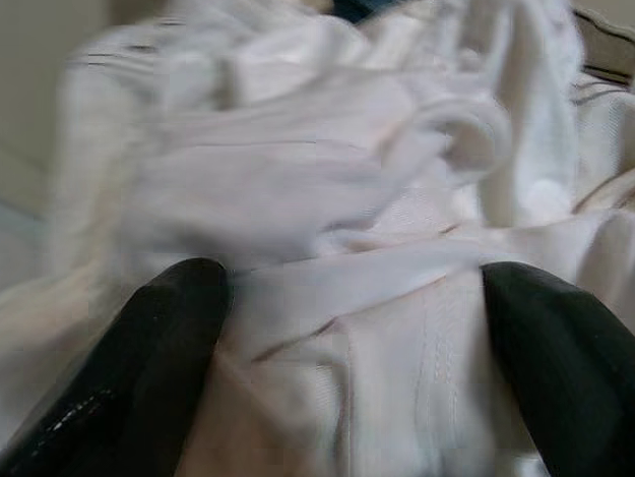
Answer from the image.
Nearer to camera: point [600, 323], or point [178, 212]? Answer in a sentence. Of point [600, 323] and point [178, 212], nearest the camera position is point [600, 323].
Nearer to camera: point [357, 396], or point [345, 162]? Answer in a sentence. Of point [357, 396] and point [345, 162], nearest the camera position is point [357, 396].
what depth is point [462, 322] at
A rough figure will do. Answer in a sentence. The camera sees point [462, 322] at a depth of 0.09 m.
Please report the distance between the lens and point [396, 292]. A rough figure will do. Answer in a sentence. The estimated depth of point [396, 292] from the camera is 0.09 m.
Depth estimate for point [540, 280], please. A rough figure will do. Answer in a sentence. The depth of point [540, 280] is 0.08 m.
